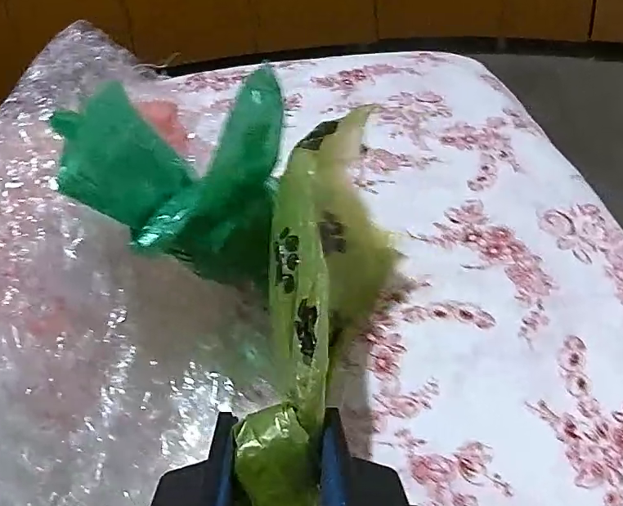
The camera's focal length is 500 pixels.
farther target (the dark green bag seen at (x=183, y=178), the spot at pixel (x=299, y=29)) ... spot at pixel (x=299, y=29)
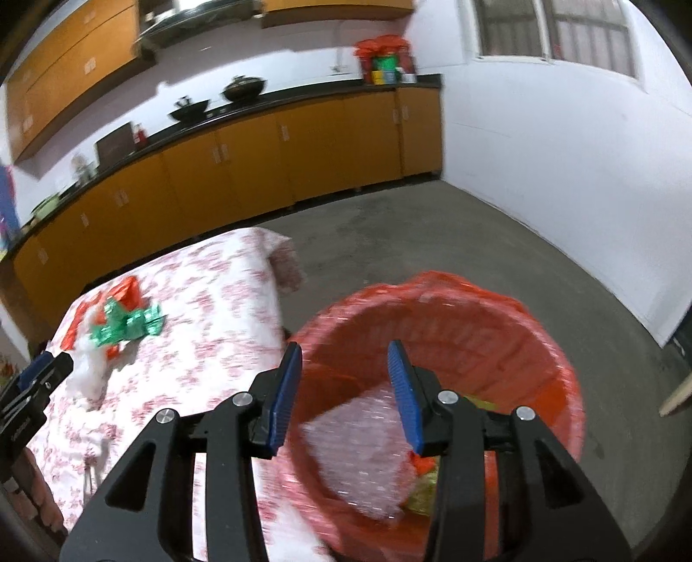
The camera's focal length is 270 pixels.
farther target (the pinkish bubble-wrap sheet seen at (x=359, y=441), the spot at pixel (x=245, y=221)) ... spot at pixel (x=245, y=221)
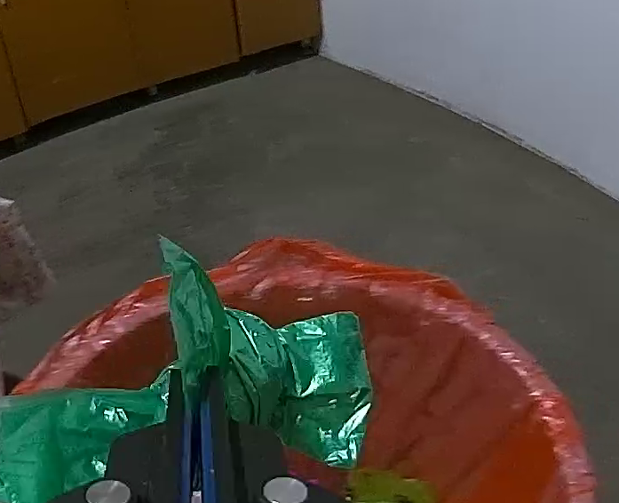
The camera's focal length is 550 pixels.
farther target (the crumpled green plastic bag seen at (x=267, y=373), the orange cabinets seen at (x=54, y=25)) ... orange cabinets
